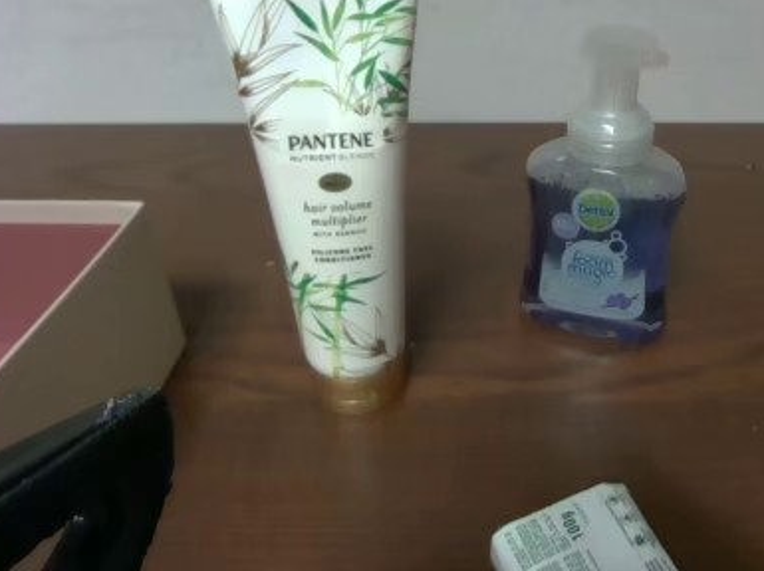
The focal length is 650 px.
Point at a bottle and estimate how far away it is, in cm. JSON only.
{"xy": [606, 181], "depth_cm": 31.1}
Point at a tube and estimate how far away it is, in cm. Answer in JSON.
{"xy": [310, 4], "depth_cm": 22.8}
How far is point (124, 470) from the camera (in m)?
0.084
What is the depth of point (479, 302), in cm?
38.7
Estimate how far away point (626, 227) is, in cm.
31.7
